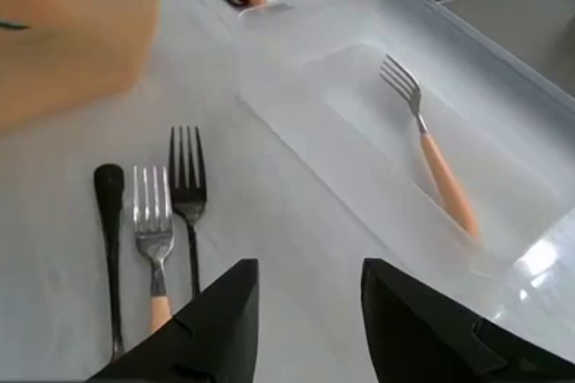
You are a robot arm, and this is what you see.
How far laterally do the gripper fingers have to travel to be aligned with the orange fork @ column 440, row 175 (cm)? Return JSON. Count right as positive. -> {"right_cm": 11.4}
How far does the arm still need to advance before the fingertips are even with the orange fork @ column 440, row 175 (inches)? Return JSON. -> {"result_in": 9.9}
